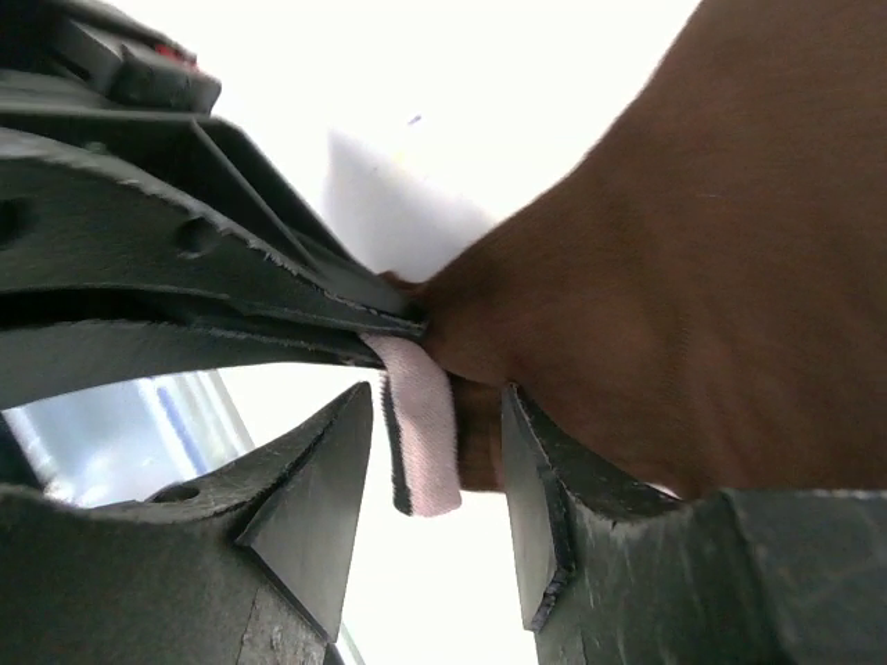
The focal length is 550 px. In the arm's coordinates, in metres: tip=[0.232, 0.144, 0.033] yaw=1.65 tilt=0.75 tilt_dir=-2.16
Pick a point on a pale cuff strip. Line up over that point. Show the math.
Pale cuff strip: at (424, 444)
Where the gripper would land: (469, 373)
Offset right in the image ≈ -0.009 m
Offset up in the image ≈ -0.021 m
Image right, in the arm's axes = (cos(yaw), sin(yaw)) = (cos(1.65), sin(1.65)) = (-0.079, 0.997)
Image up, in the arm's axes = (-sin(yaw), cos(yaw)) = (-0.997, -0.079)
Move = offset right × image right + offset up × image up = -0.009 × (-0.079, 0.997) + (-0.021) × (-0.997, -0.079) = (0.022, -0.007) m
Goal = tip + move = (0.232, 0.144) + (0.022, -0.007) = (0.254, 0.137) m
Length of the move = √(0.022² + (-0.007)²) = 0.023 m
Lined up already (within 0.02 m)? 0.023 ≥ 0.02, so no
